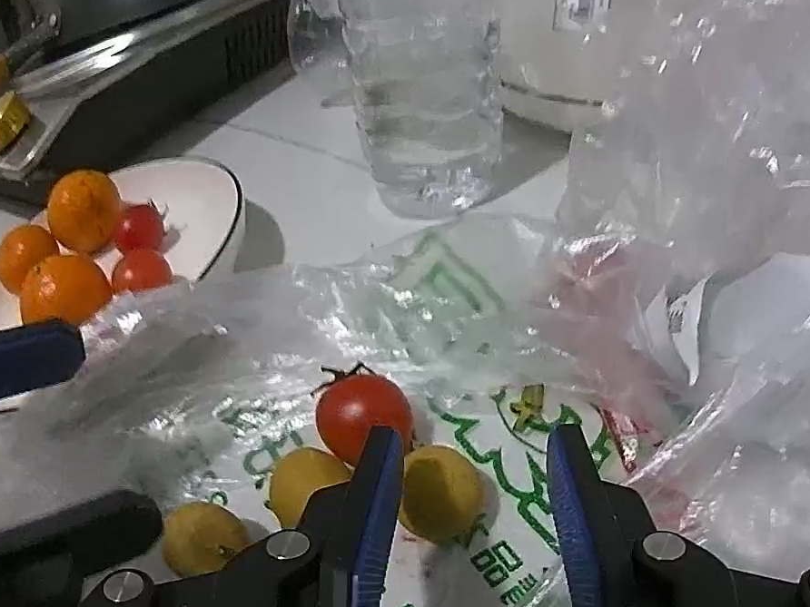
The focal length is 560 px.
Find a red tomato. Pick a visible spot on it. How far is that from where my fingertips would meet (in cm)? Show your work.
Where the fingertips would meet: pixel (478, 446), depth ≈ 12.9 cm
Red tomato: pixel (362, 397), depth ≈ 15.1 cm
Forward = object depth - fingertip depth = 15.1 - 12.9 = 2.2 cm
Right of the fingertips ≈ -3.2 cm
Down from the fingertips ≈ -0.7 cm
Distance = sqrt(forward^2 + right^2 + down^2) = sqrt(2.2^2 + (-3.2)^2 + (-0.7)^2) = 3.9 cm
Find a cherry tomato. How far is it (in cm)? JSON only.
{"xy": [141, 270], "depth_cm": 20.1}
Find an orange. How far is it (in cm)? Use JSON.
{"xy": [64, 287], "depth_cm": 17.8}
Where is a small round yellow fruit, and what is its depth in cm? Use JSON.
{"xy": [443, 495], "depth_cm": 13.4}
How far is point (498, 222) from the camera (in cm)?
17.6
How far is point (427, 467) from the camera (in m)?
0.138
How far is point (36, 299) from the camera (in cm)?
17.3
